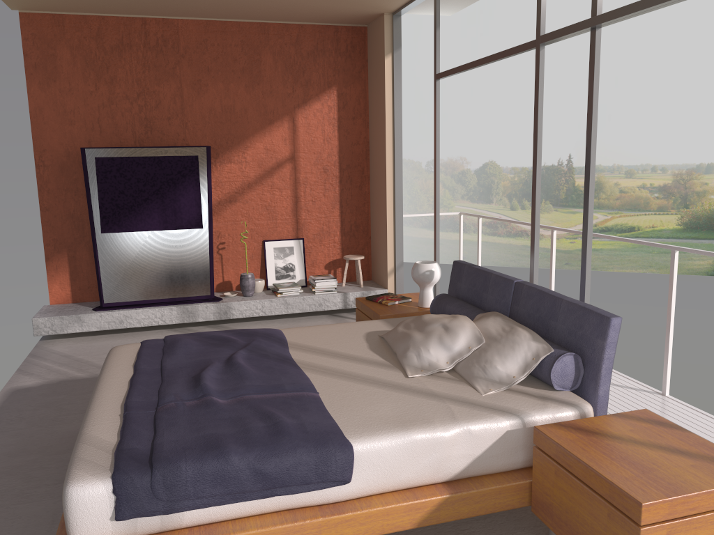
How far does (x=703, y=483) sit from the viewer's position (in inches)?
82.4

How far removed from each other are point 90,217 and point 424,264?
135 inches

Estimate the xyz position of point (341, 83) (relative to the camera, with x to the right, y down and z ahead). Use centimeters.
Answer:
(-17, -205, 688)

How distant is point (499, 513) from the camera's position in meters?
2.93

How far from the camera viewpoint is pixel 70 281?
252 inches

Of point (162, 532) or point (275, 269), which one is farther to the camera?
point (275, 269)

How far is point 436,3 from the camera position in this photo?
543cm

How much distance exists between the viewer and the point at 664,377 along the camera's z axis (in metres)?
4.12

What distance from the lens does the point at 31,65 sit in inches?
237

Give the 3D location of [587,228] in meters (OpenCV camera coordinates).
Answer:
(1.36, -0.23, 3.64)

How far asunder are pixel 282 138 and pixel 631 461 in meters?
5.34

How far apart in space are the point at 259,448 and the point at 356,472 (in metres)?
0.41

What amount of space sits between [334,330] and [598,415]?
177 centimetres

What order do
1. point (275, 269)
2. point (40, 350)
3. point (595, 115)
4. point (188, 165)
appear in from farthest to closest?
1. point (275, 269)
2. point (188, 165)
3. point (40, 350)
4. point (595, 115)

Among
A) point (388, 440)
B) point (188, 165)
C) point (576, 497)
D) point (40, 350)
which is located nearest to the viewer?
point (576, 497)

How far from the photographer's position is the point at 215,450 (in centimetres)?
233

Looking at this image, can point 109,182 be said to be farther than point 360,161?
No

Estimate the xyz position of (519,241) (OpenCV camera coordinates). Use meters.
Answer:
(6.01, -0.97, 22.83)

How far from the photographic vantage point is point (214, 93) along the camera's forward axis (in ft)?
21.4

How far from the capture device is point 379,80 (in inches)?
260

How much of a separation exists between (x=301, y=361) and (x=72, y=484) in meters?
1.45

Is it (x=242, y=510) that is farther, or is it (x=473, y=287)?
(x=473, y=287)

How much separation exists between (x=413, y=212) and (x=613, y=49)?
29.2 ft
